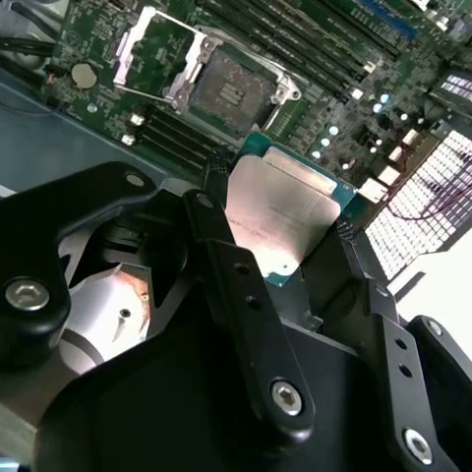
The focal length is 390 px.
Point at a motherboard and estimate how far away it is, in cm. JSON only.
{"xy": [174, 79], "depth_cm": 32.7}
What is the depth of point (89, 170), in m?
0.099
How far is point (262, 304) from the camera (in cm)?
7.9
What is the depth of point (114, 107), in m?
0.339
